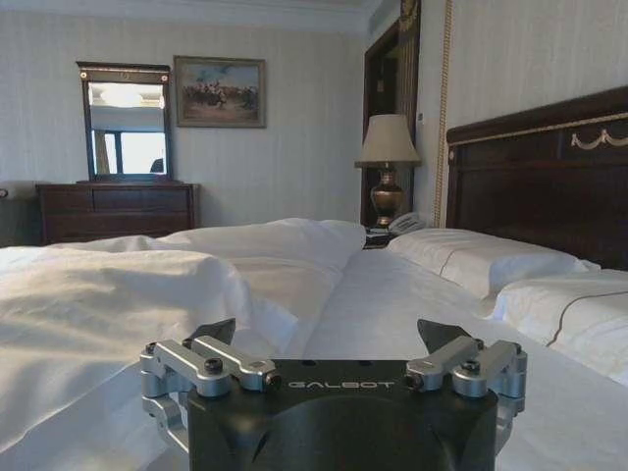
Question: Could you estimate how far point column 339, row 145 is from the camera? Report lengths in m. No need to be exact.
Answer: 3.8m

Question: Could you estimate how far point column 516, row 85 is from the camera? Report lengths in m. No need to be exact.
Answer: 1.6m

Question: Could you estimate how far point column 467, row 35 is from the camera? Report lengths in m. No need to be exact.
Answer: 2.0m

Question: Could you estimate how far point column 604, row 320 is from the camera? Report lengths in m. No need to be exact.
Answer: 0.7m

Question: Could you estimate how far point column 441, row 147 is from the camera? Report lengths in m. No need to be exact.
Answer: 2.3m

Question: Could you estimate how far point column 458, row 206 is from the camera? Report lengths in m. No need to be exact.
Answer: 2.0m

